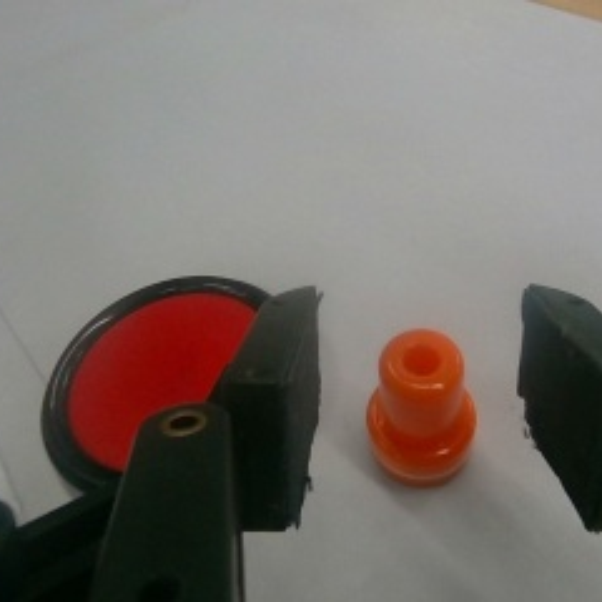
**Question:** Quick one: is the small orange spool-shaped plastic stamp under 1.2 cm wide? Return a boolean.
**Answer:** False

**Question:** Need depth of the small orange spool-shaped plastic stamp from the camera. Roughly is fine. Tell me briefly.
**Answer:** The depth of the small orange spool-shaped plastic stamp is 11 cm.

